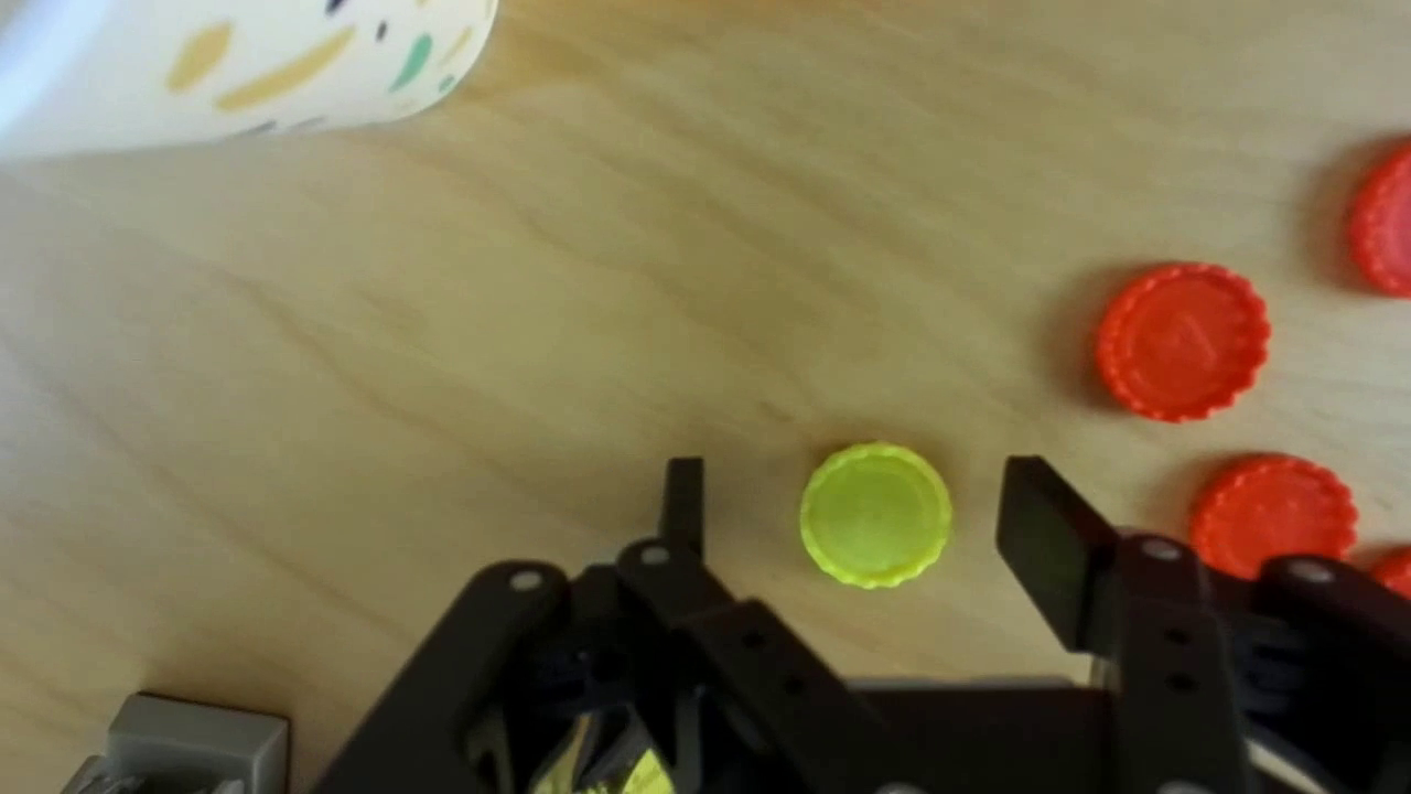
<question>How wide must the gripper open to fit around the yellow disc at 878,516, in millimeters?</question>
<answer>Looks like 32 mm.</answer>
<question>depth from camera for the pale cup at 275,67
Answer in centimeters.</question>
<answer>The depth is 8.6 cm.</answer>
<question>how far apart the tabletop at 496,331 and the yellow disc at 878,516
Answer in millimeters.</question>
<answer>89 mm</answer>
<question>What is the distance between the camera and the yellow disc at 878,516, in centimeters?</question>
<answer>Roughly 17.2 cm from the viewpoint.</answer>
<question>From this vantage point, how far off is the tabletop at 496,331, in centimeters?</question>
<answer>Its depth is about 16.9 cm.</answer>
